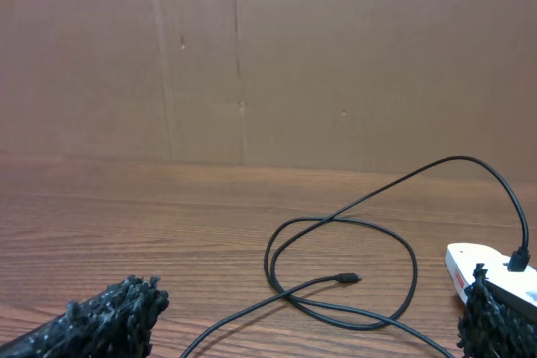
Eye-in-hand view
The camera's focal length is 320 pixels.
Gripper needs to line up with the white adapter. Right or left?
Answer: Right
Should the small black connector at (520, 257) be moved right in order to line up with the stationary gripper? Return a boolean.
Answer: False
